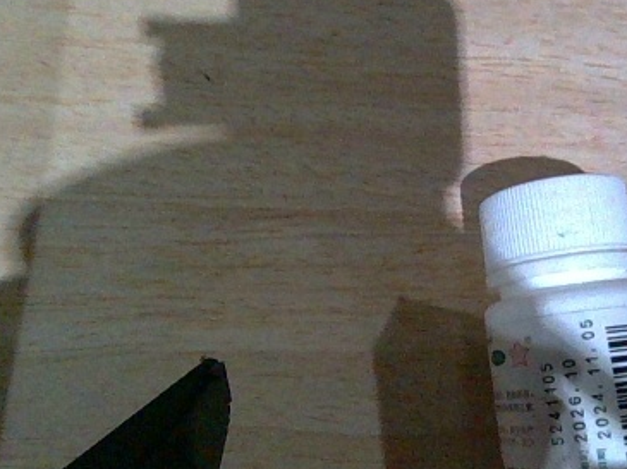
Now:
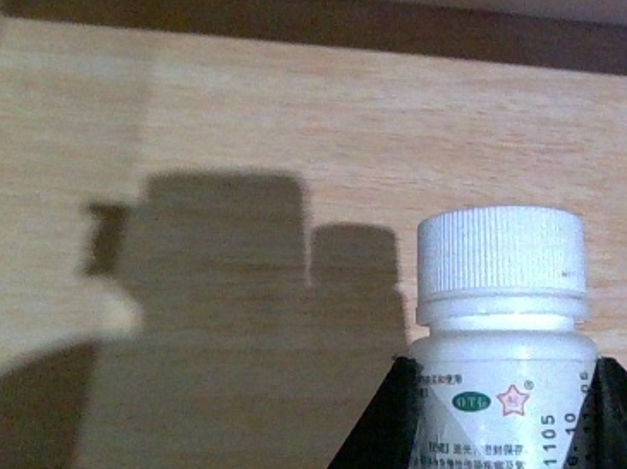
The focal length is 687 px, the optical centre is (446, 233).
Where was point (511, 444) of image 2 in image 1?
moved
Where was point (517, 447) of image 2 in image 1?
moved
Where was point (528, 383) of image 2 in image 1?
moved
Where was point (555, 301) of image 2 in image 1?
moved
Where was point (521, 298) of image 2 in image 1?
moved
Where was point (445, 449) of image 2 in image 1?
moved
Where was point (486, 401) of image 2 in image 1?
moved
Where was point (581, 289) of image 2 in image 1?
moved
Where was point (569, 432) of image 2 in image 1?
moved
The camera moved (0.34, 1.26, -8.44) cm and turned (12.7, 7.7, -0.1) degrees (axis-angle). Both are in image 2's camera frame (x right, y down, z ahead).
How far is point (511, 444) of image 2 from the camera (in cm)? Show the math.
Match in image 1: it moved, so can't triangulate
Estimated depth ≈ 8.8 cm
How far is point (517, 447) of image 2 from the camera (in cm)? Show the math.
Match in image 1: it moved, so can't triangulate
Estimated depth ≈ 8.7 cm
